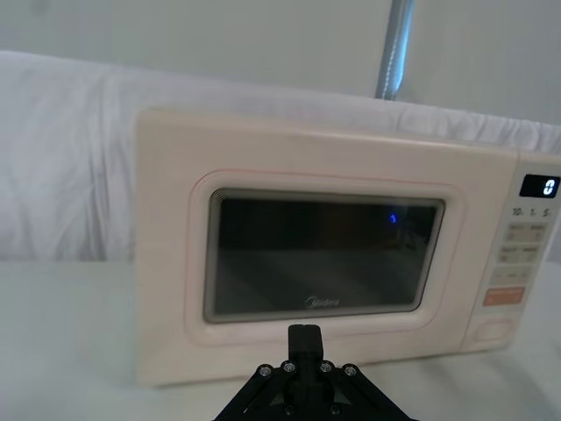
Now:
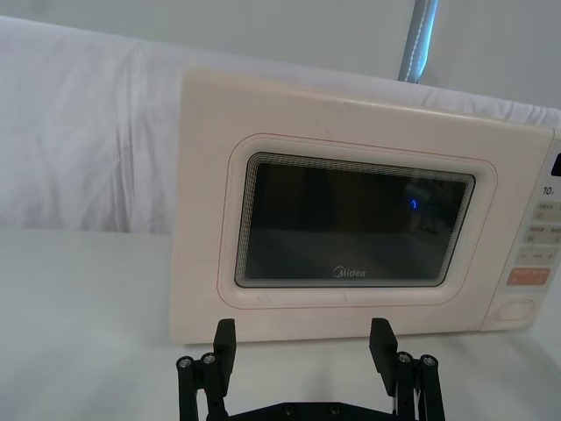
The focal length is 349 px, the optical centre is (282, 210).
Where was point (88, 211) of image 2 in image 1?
[61, 240]
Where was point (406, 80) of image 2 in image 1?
[383, 95]
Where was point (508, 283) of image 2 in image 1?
[485, 304]
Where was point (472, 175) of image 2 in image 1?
[442, 200]
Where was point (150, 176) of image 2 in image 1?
[125, 202]
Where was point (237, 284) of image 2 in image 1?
[205, 321]
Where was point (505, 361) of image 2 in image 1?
[484, 384]
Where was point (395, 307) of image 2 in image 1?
[371, 334]
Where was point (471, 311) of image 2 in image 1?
[449, 334]
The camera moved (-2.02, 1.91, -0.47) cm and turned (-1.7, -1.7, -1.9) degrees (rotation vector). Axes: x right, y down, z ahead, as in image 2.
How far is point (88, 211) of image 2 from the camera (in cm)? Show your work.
Match in image 1: (61, 240)
Lens distortion: small
Corrected for the turn = (61, 240) rotated by (1.7, 1.7, 1.9) degrees = (75, 222)
Parallax in x = 75 − 88 = -13 px
Pixels from centre = 75 − 282 = -207 px
Depth = (focal length × move right − pixels from centre × move ahead) ÷ parallax = (349 × (-2.02) − (-207) × (-0.47)) ÷ (-13) = (-704.98 − 97.29) ÷ (-13) = -802.27 ÷ (-13) = 61.7 cm
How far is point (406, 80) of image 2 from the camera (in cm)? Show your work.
Match in image 1: (383, 95)
Lens distortion: small
Corrected for the turn = (383, 95) rotated by (1.7, 1.7, 1.9) degrees = (399, 86)
Parallax in x = 399 − 406 = -7 px, too small to triangulate
Depth by eye ≈ 91.0 cm
